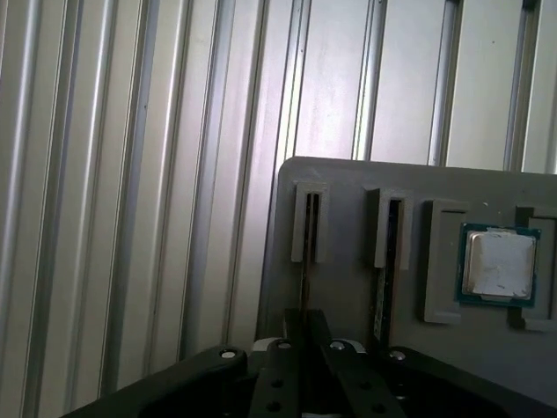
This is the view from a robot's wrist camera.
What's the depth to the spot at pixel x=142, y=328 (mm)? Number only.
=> 180
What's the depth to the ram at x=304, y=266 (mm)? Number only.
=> 168
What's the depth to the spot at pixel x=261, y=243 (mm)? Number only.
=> 178
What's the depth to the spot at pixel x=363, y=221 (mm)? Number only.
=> 170
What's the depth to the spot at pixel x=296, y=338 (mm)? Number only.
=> 125
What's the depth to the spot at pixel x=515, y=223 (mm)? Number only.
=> 167
